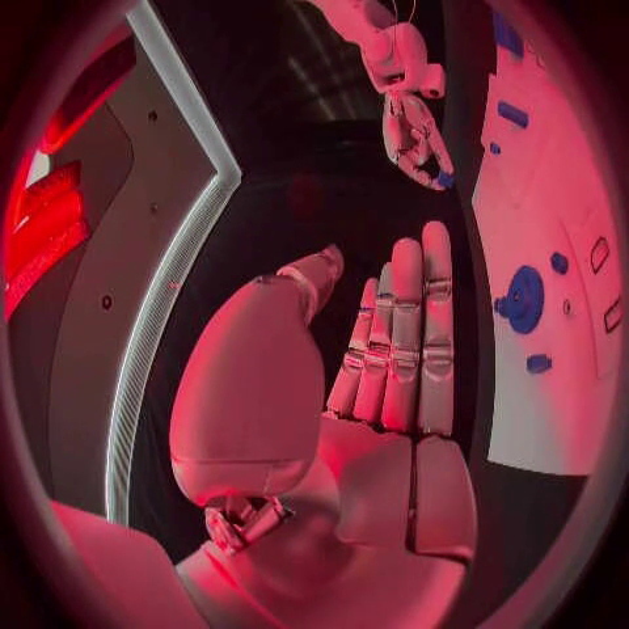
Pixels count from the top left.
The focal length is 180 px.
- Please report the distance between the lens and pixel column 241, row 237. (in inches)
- 39.8 in.
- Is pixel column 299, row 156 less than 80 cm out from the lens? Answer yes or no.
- No.
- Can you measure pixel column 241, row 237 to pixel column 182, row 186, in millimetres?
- 627 mm.
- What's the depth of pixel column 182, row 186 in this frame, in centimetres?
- 93.7 cm.
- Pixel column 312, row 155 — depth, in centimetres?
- 121.4 cm.
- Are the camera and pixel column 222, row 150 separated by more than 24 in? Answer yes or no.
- Yes.
